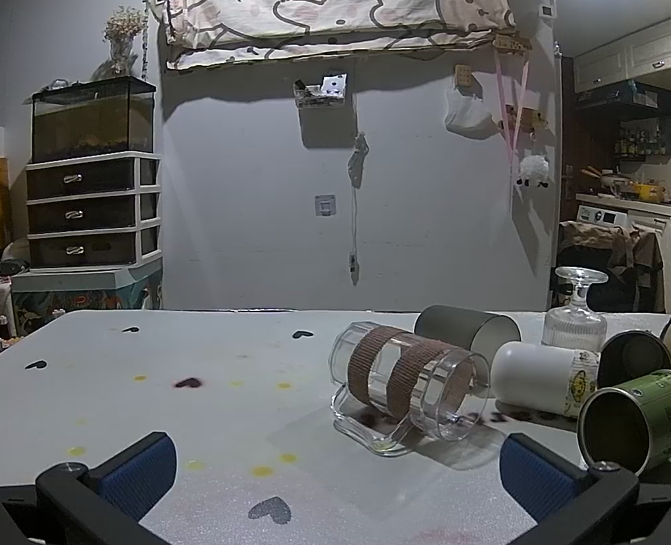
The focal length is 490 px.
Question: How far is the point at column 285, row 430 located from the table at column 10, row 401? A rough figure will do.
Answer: 12 in

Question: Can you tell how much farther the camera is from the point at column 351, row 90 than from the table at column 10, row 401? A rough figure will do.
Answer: 33 in

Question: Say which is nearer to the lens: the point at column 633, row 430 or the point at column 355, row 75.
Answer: The point at column 633, row 430

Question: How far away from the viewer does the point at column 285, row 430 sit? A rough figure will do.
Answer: 16 in

